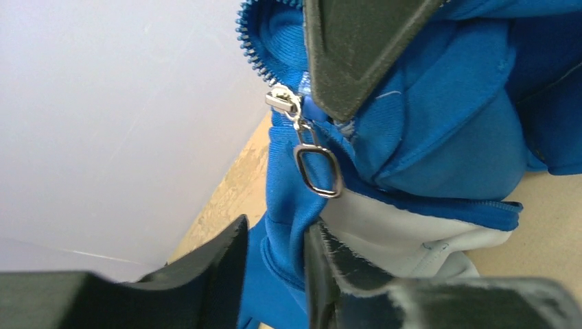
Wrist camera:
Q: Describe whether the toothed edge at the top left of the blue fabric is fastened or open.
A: The toothed edge is open, with its teeth exposed and not joined to another row.
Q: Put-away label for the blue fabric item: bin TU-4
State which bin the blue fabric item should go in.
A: The blue fabric item should go in bin TU-4.
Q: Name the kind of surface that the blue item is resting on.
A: A light tan, wood-like surface
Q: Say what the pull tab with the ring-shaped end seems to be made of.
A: Silvery metal
